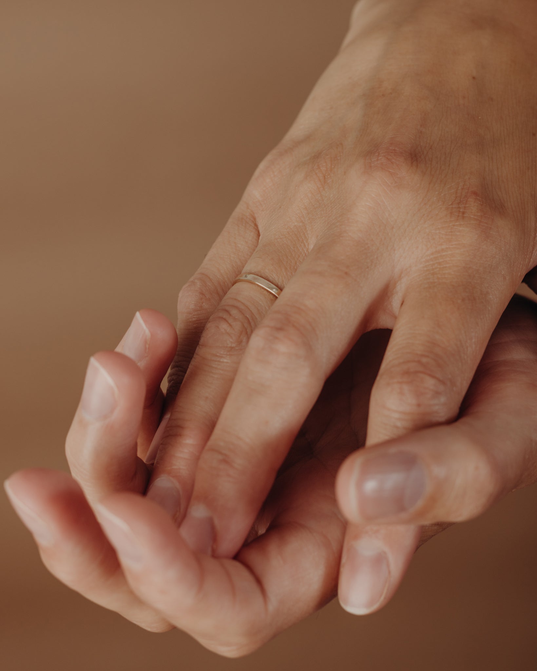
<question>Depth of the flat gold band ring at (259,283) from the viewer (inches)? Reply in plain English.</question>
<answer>The estimated depth of the flat gold band ring at (259,283) from the camera is 10 inches.</answer>
